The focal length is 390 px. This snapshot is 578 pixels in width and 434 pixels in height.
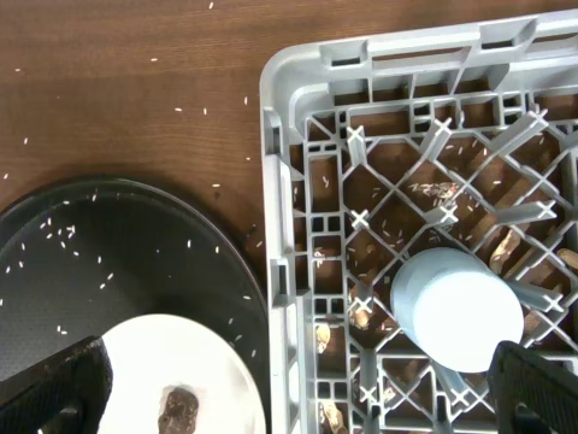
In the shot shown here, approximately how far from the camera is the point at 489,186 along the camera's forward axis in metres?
0.31

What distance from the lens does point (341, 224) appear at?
318mm

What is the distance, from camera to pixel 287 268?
0.26 m

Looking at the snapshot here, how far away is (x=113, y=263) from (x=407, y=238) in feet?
0.90

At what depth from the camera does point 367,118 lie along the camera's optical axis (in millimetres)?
330

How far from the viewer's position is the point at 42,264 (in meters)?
0.39

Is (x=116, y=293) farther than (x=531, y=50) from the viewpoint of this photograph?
Yes

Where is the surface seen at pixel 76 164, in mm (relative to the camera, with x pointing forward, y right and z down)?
(398, -216, -53)

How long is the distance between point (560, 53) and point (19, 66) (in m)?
0.50

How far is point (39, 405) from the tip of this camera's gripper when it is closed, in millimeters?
52

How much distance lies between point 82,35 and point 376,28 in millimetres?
301

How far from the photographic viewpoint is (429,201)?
1.043ft

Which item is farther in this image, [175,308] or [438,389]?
[175,308]

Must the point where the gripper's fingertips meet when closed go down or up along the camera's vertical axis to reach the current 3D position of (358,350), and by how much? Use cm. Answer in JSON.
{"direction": "down", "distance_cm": 7.3}

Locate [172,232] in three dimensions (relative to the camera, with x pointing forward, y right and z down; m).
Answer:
(0.364, -0.108, 0.014)

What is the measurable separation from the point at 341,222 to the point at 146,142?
207 mm

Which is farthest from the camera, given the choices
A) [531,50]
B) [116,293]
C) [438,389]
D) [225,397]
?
[116,293]

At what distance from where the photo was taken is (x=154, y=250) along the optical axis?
0.37 metres

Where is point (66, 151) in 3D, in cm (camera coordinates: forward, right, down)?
(40.1, -22.8, -6.7)

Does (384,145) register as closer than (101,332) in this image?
Yes

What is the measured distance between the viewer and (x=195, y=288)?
0.36 metres

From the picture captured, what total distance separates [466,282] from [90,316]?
33.9 centimetres

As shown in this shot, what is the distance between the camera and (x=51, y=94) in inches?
16.17

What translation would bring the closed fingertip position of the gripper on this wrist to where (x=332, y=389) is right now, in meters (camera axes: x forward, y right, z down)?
(0.217, 0.034, 0.104)

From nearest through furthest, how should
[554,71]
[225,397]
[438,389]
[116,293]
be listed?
[554,71]
[438,389]
[225,397]
[116,293]

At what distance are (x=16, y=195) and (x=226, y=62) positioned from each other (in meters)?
0.26

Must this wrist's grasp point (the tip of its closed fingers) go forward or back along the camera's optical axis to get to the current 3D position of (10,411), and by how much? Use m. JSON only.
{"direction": "back", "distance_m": 0.031}
